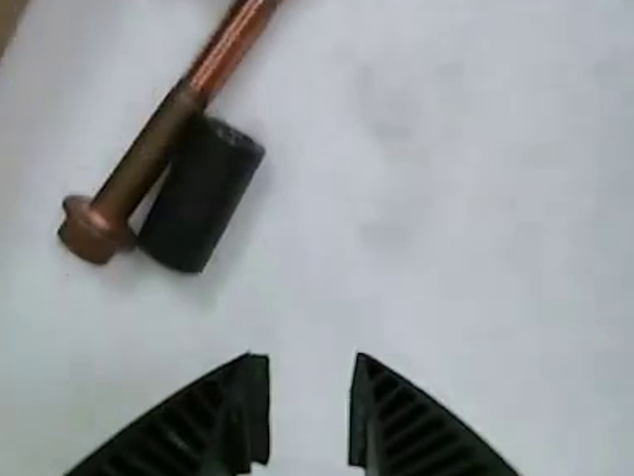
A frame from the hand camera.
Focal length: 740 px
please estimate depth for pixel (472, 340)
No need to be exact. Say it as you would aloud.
Seven inches.
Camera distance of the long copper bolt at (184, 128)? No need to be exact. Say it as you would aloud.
Seven inches.
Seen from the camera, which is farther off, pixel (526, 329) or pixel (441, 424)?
Pixel (526, 329).
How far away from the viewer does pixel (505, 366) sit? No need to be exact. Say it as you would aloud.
Seven inches.
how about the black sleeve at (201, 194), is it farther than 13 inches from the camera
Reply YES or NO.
NO.
